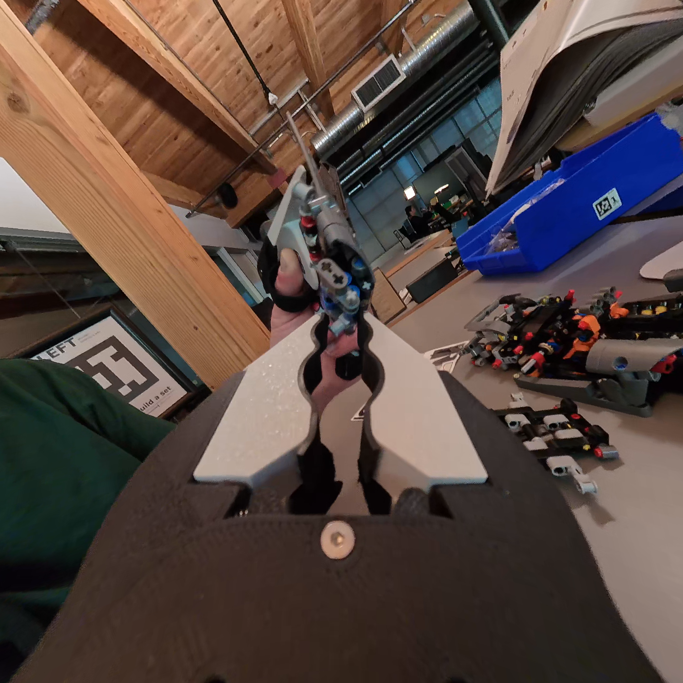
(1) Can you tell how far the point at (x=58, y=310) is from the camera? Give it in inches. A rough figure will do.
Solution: 74in.
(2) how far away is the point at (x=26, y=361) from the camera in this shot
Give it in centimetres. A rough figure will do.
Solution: 33cm.
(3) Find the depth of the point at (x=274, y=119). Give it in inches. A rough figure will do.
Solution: 170in.
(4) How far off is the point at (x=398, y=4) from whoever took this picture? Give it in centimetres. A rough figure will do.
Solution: 349cm.
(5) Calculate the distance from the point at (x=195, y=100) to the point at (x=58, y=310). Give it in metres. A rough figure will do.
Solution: 2.27m.
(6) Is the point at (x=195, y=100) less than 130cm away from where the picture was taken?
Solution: No.
